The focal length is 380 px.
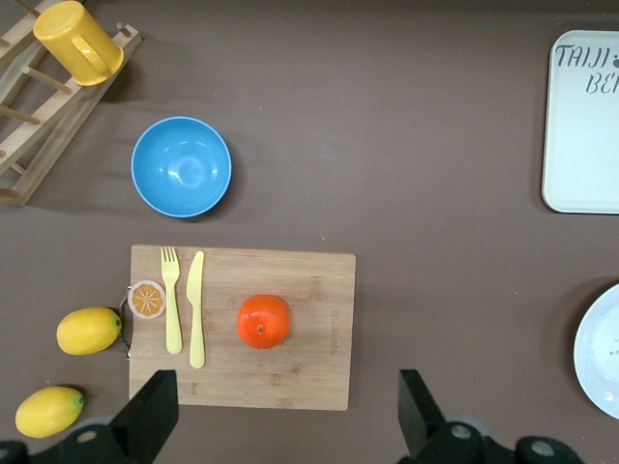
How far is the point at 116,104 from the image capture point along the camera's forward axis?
54.7 cm

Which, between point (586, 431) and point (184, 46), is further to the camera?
point (586, 431)

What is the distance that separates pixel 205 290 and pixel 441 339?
36.6cm

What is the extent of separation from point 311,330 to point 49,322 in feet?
1.304

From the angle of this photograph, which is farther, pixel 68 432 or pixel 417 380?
pixel 68 432

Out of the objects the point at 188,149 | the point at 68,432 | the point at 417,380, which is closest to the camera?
the point at 417,380

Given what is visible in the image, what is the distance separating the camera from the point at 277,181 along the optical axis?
1.833 ft

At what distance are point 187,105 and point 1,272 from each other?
14.74 inches

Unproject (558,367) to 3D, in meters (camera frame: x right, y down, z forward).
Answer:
(0.384, 0.206, 0.580)

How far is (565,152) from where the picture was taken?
56.0 centimetres

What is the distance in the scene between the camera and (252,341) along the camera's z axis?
1.649 feet

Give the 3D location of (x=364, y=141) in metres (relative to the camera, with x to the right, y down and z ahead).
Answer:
(0.077, -0.141, 0.558)

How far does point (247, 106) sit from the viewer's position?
55.2cm

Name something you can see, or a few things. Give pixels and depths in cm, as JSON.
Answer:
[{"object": "orange", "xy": [263, 320], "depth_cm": 49.8}]

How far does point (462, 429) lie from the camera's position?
103mm

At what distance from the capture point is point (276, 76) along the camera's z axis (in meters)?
0.550

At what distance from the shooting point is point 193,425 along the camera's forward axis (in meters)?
0.575

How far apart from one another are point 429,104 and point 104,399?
26.26 inches
